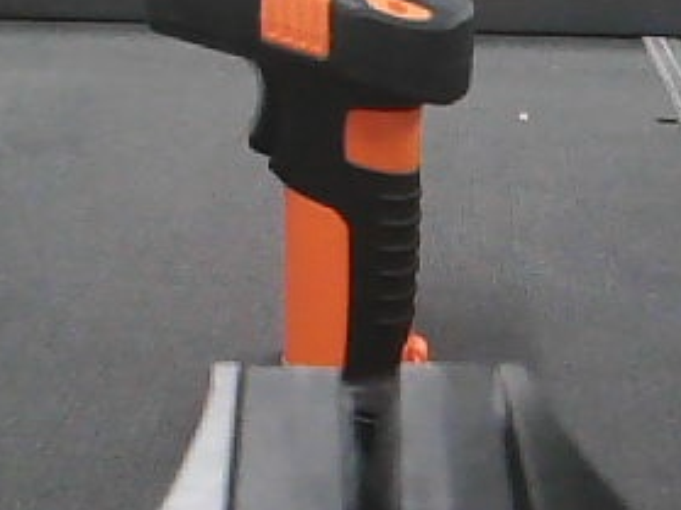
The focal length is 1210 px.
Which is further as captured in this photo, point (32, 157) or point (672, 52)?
point (672, 52)

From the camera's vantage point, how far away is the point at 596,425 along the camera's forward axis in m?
0.44

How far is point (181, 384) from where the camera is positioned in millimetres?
461

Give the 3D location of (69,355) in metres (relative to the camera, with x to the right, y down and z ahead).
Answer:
(-0.105, 0.038, 0.481)

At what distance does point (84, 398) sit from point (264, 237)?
0.496 feet

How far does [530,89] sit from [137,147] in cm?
26.7

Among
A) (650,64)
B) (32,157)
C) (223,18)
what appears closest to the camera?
(223,18)

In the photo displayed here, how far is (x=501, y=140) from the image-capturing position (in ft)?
2.32

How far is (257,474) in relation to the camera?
0.324 ft

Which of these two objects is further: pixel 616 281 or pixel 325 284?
pixel 616 281

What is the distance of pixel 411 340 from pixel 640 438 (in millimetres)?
86

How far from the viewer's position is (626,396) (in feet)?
1.49

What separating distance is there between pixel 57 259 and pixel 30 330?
0.223 feet

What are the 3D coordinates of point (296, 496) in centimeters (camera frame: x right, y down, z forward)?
(-0.3, 1.9, 9.6)

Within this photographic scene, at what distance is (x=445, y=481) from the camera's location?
0.322 feet

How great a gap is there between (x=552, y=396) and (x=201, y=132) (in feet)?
1.10

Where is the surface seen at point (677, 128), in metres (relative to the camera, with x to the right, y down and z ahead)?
(0.204, -0.077, 0.724)

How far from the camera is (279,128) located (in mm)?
377

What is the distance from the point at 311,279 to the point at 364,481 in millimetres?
305

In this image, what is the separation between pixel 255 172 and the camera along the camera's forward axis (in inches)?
25.89

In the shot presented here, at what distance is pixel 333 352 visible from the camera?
41.1cm

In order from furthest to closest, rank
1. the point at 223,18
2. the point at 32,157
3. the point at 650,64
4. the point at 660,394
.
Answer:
1. the point at 650,64
2. the point at 32,157
3. the point at 660,394
4. the point at 223,18
